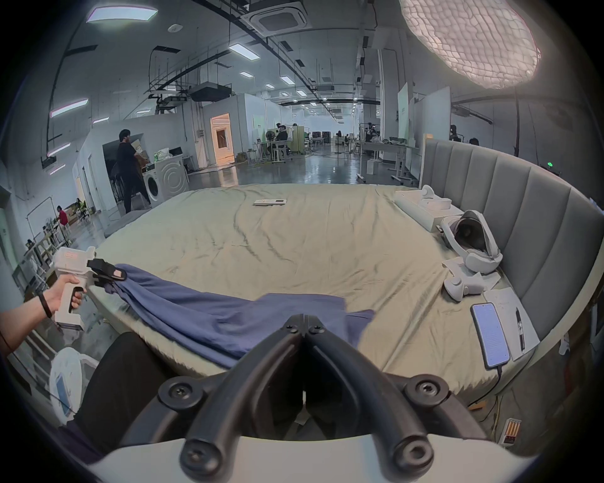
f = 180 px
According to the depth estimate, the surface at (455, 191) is 58.8 cm from the camera.
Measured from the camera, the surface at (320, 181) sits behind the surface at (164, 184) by 106.3 cm.
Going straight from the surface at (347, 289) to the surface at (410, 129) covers 405.0 cm.
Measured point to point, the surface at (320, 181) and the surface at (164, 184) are 270.7 cm apart.
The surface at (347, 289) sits 37.2 cm from the camera.
